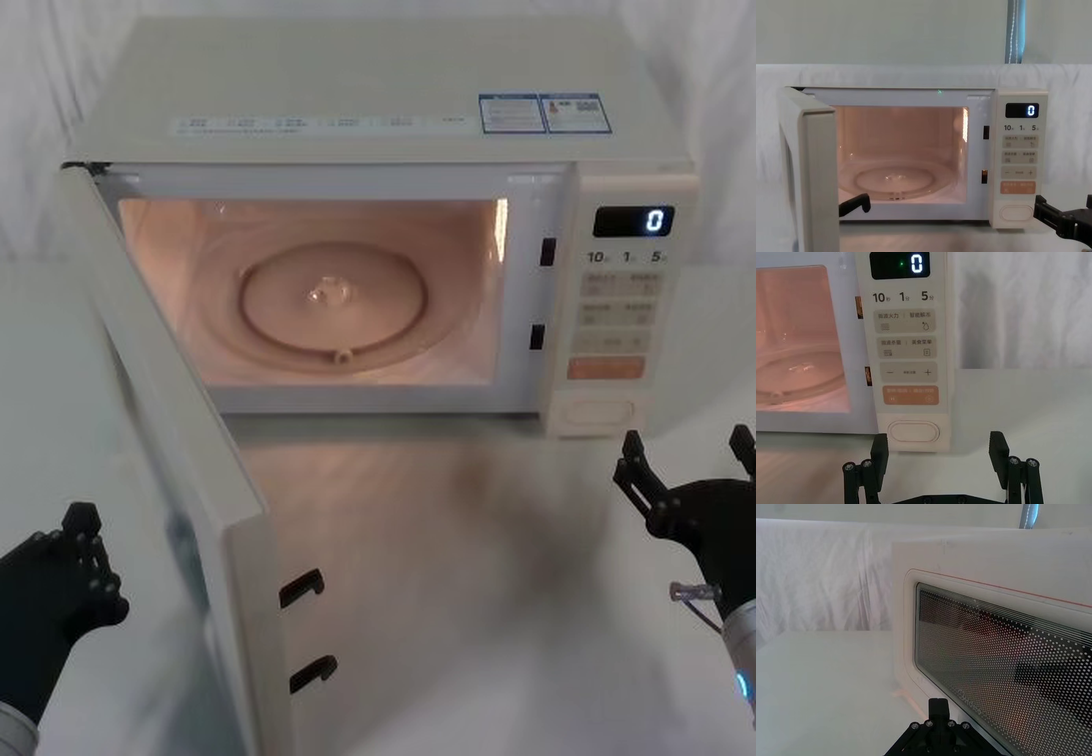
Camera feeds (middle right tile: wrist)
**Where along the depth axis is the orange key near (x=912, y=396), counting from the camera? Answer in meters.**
0.270

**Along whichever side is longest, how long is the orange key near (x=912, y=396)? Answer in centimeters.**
5.8

